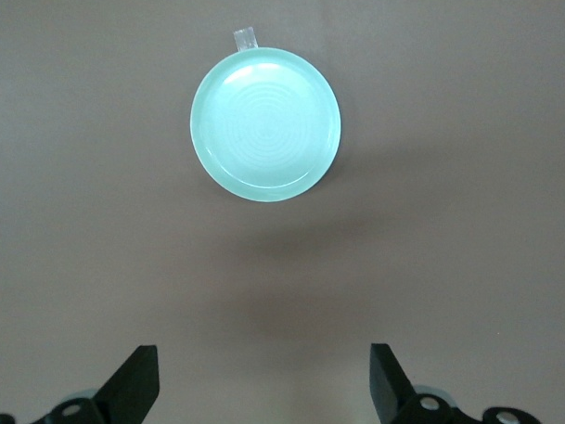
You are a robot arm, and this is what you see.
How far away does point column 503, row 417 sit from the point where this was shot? 94 mm
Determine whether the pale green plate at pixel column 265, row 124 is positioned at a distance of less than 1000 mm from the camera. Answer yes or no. yes
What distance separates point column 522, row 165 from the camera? 447 mm
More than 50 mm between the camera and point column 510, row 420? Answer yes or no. yes
